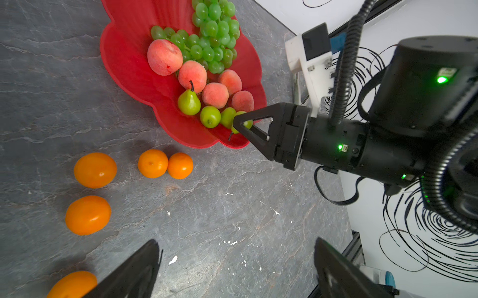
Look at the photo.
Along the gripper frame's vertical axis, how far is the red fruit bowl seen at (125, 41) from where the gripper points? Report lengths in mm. up 106
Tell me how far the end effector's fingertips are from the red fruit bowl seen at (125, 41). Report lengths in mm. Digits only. 235
